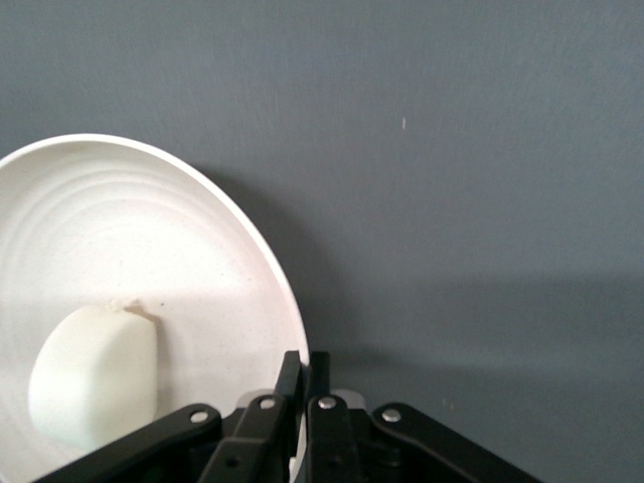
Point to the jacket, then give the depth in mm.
Not in this picture

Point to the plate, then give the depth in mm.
131,231, 193 mm

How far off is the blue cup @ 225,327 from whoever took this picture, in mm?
No blue cup in this image

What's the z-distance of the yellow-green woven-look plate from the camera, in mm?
No yellow-green woven-look plate in this image

